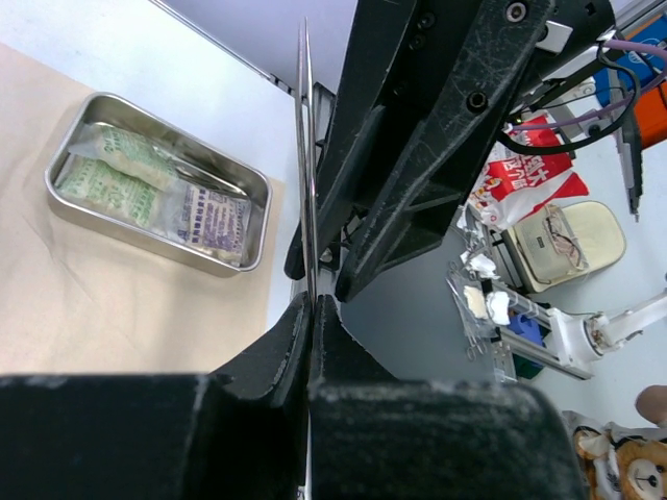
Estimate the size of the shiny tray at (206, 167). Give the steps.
True size ≈ 24.0 cm
Edge pixels: (62, 143), (263, 243)
Apparent size = √((263 − 62)² + (243 − 143)²) = 225 px
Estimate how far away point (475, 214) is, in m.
1.05
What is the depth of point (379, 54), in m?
0.14
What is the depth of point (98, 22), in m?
0.55
